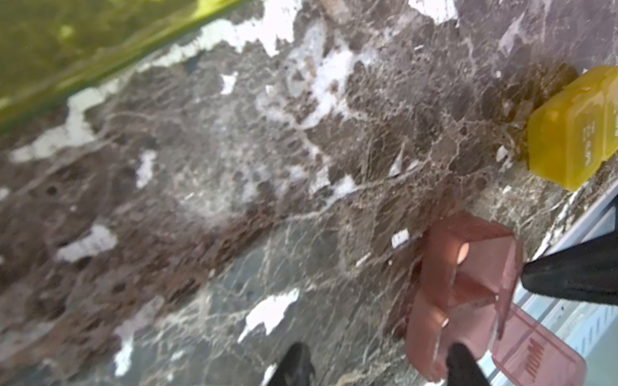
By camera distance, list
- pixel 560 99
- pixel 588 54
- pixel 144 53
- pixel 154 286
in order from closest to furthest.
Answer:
pixel 144 53, pixel 154 286, pixel 560 99, pixel 588 54

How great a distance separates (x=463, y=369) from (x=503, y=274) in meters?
0.08

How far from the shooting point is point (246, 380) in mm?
143

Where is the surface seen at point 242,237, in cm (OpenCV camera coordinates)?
(-1.8, 1.1, 12.4)

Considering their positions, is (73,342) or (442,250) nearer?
(73,342)

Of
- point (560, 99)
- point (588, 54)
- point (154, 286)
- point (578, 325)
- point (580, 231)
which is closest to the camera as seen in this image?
point (154, 286)

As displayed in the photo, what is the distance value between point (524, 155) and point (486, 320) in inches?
3.06

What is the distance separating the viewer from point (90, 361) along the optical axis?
0.12 m

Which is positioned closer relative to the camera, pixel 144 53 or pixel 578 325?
pixel 144 53

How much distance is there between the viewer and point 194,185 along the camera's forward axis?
0.11 meters

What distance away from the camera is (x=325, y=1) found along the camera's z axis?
11.1 cm

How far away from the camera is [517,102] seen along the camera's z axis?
17.0 cm

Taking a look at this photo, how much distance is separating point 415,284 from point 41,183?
0.13 metres

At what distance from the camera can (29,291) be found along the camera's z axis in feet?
0.34

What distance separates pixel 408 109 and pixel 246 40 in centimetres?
6.3

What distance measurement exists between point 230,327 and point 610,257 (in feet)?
0.40

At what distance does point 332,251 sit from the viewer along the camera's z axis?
0.470 ft

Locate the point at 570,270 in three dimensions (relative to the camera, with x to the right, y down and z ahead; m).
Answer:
(0.088, 0.025, 0.129)

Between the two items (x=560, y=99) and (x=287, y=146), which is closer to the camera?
(x=287, y=146)

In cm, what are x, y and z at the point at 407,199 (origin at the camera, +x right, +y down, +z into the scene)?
(3.8, 0.2, 15.4)

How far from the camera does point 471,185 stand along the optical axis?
0.563ft

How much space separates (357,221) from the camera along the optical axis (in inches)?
5.69

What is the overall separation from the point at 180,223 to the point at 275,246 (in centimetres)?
2.9
